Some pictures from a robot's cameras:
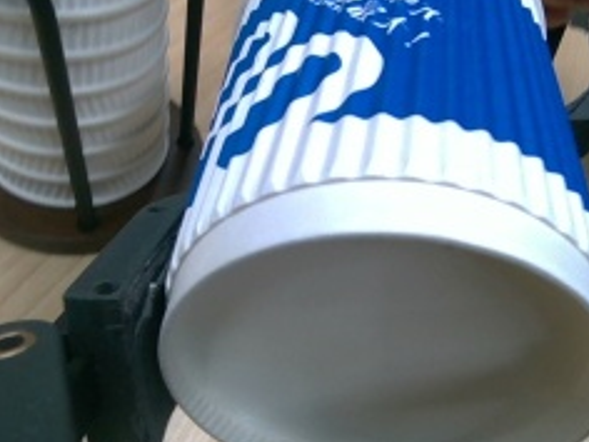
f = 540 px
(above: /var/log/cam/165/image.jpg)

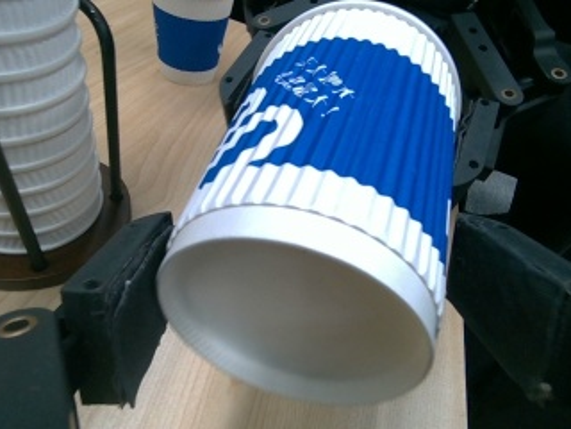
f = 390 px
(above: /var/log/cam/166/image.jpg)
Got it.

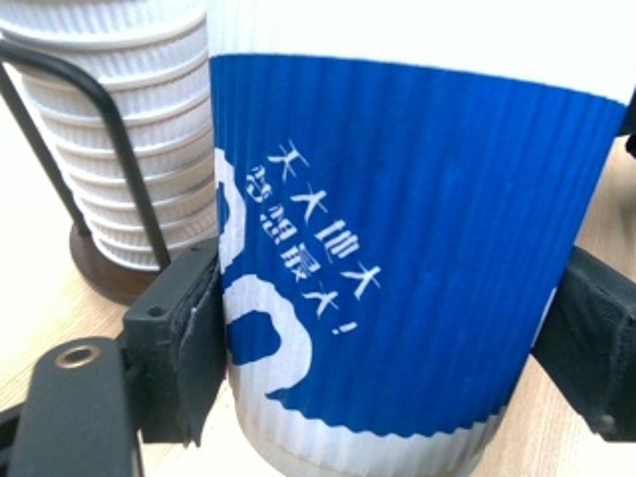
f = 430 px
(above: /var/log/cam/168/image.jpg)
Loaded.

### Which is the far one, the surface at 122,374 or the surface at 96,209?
The surface at 96,209

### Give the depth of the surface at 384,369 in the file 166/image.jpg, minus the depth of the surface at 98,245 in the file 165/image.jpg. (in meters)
-0.157 m

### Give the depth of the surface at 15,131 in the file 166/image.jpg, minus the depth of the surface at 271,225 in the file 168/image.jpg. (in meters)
0.096 m

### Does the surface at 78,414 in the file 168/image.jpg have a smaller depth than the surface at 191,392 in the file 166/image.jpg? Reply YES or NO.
YES

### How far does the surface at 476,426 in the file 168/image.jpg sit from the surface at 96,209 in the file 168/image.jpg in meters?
~0.189 m

